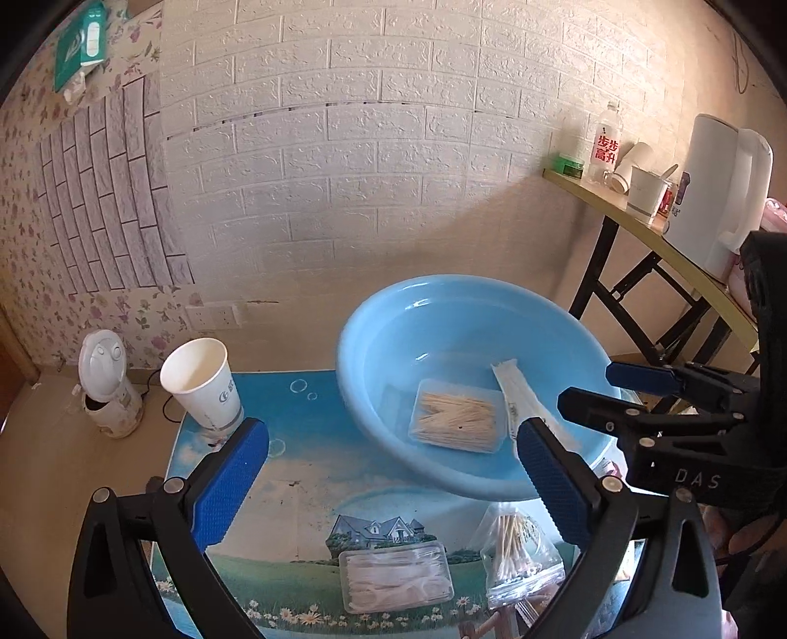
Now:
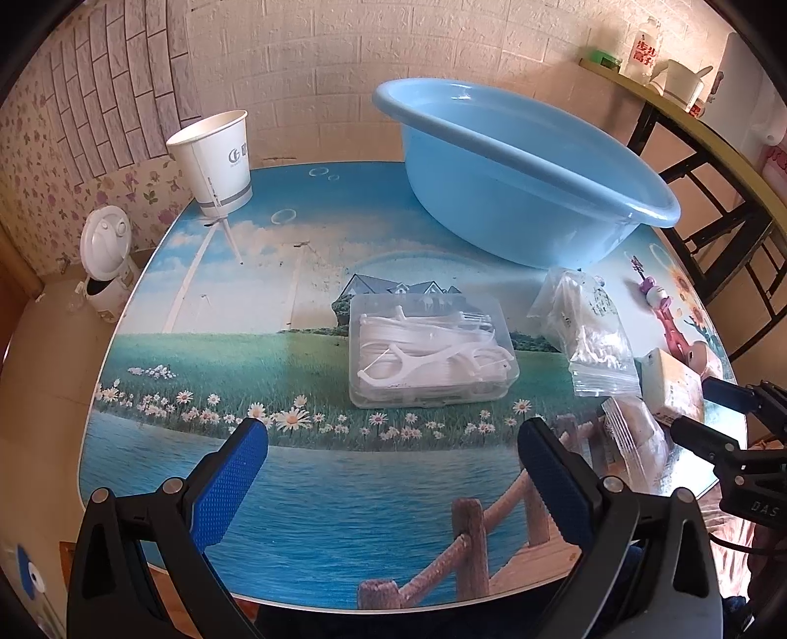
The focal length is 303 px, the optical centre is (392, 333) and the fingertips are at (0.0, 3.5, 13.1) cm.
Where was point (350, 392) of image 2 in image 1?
[345, 608]
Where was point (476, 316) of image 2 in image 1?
[431, 545]
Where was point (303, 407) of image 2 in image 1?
[316, 611]
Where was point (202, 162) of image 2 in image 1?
[198, 406]
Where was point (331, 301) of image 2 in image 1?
[324, 539]
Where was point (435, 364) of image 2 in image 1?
[397, 594]
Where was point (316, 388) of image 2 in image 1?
[323, 599]
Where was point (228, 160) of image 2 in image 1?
[220, 401]
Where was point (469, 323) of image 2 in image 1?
[423, 558]
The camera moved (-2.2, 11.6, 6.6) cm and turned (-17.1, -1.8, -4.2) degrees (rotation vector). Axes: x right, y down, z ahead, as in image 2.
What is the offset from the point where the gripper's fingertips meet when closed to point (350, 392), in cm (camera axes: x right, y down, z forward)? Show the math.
Same point in image 1: (345, 608)
Lens distortion: too large to triangulate
Depth: about 13.7 cm
Right of the camera = (x - centre x) * depth / focal length = (350 - 392) * 13.7 / 303 = -1.9 cm
Down from the camera = (y - centre y) * depth / focal length = (392 - 333) * 13.7 / 303 = 2.7 cm
From the fingertips = (right, down, depth) - fingertips = (-1.9, 2.7, 13.7) - (0.0, 3.5, 13.1) = (-1.9, -0.8, 0.6) cm
If I closed now, would that point be between the fingertips? maybe
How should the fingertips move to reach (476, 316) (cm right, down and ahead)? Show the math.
Same point in image 1: (431, 545)
Lens distortion: too large to triangulate
Depth: about 16.2 cm
Right of the camera = (x - centre x) * depth / focal length = (476 - 392) * 16.2 / 303 = 4.5 cm
Down from the camera = (y - centre y) * depth / focal length = (316 - 333) * 16.2 / 303 = -0.9 cm
From the fingertips = (right, down, depth) - fingertips = (4.5, -0.9, 16.2) - (0.0, 3.5, 13.1) = (4.5, -4.4, 3.1) cm
If I closed now, would that point be between the fingertips? no
